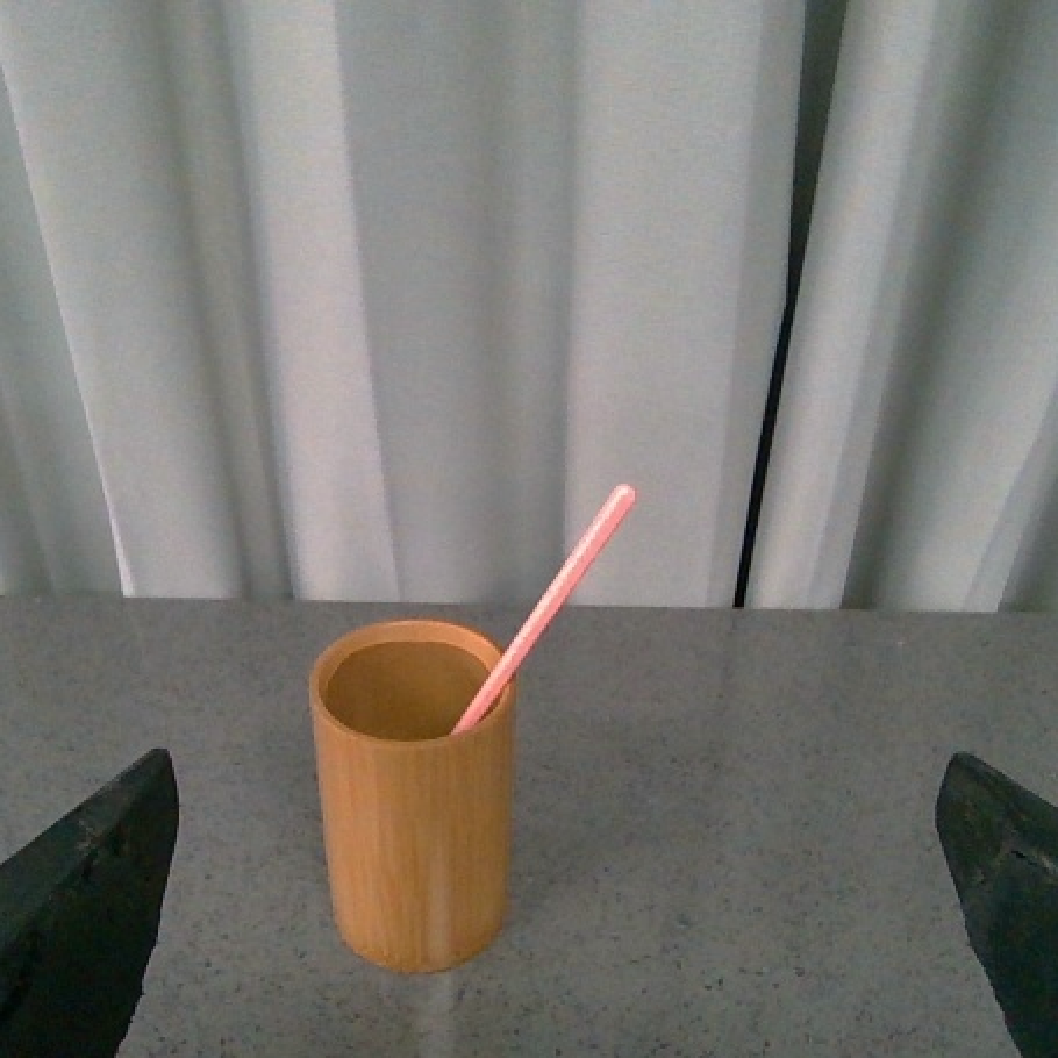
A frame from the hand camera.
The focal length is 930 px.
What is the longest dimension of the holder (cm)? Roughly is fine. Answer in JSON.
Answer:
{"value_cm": 15}
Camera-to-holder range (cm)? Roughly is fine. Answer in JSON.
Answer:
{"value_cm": 34}
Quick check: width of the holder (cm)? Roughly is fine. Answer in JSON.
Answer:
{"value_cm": 7}
